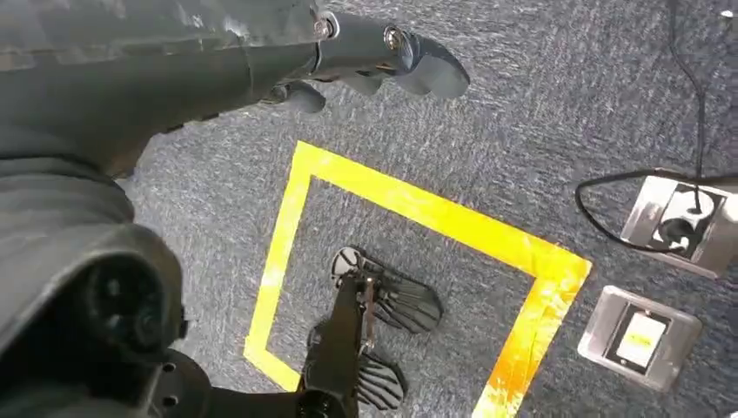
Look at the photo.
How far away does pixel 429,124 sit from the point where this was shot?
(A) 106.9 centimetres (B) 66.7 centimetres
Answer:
B
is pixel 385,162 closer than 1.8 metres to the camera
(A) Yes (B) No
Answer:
A
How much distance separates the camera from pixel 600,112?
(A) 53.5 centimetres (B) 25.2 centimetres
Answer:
A
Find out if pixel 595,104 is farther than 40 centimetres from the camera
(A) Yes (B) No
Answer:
A
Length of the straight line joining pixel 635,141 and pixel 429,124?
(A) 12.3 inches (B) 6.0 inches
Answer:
A
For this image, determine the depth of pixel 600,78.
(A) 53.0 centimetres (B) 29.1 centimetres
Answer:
A
